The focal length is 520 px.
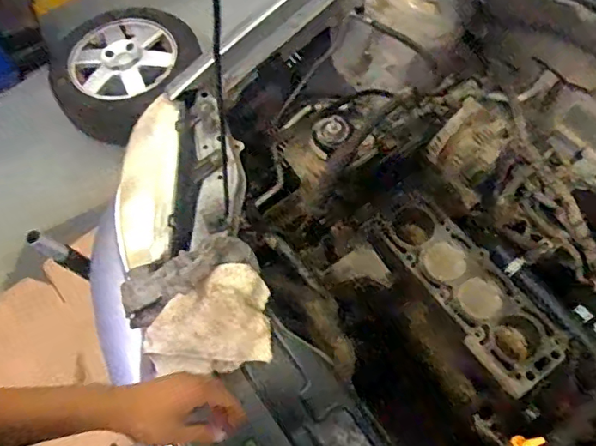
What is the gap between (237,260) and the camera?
2.563 ft

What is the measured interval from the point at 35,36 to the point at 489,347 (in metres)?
2.230

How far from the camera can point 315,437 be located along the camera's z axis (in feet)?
2.372

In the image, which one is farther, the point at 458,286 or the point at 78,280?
the point at 78,280

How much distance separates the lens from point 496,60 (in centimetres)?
109.9

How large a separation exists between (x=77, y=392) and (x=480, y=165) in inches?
31.35

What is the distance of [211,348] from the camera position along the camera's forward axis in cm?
75.9

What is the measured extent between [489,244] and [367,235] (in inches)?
14.32

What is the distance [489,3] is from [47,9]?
1930 mm

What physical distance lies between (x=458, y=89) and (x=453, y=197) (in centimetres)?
24.0

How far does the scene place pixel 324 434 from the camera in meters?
0.722

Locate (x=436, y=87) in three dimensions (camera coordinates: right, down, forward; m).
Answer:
(0.301, -0.295, 1.126)

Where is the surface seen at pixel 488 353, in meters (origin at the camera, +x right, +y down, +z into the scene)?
(0.340, 0.234, 0.926)

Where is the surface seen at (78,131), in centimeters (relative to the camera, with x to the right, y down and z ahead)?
(-84.0, -35.0, 198.6)

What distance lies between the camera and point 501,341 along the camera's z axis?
941mm

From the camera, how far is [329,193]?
1128 mm

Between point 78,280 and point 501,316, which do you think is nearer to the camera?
point 501,316

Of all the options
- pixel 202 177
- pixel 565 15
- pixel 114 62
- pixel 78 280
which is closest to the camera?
pixel 202 177

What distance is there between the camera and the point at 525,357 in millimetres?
916

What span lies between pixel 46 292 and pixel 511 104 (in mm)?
1496

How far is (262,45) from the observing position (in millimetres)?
989

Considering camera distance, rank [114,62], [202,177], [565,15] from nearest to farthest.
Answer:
[202,177]
[565,15]
[114,62]

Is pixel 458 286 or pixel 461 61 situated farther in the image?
pixel 461 61
